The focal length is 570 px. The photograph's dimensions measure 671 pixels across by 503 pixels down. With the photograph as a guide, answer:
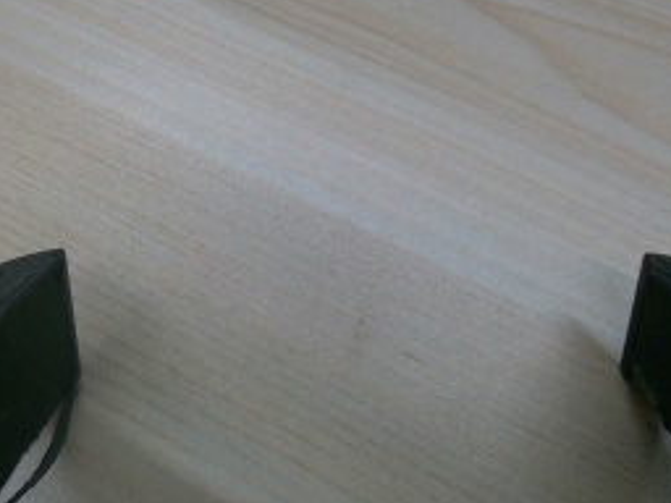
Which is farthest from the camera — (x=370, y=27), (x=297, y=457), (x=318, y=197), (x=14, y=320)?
(x=370, y=27)

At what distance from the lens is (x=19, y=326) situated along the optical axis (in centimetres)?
6.6

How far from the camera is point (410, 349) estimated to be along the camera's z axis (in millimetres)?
101

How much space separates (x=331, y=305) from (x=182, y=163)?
0.140 feet

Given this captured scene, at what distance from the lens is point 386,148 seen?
119mm

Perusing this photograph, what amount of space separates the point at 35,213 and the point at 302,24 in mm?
74

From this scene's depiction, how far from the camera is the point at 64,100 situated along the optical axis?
0.394ft

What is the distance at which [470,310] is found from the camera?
0.105 metres

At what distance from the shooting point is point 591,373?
102 mm

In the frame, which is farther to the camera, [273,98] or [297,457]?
[273,98]

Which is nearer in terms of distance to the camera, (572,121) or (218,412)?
(218,412)

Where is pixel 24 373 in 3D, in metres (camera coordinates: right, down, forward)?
(-0.038, 0.015, 0.068)

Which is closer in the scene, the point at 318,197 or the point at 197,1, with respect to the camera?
the point at 318,197

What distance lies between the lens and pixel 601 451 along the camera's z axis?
0.096 metres

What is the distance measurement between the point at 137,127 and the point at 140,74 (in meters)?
0.015

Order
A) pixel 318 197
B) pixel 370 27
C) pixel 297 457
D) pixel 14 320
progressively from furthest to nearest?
pixel 370 27, pixel 318 197, pixel 297 457, pixel 14 320

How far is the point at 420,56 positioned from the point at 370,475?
3.56 inches

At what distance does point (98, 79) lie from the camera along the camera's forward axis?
0.403 feet

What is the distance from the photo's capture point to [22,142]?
115 millimetres

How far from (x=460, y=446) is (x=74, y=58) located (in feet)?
0.374

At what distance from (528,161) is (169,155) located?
74 millimetres

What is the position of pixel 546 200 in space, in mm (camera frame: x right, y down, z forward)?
(42, -10, 116)

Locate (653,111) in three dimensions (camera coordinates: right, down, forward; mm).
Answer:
(69, -31, 128)
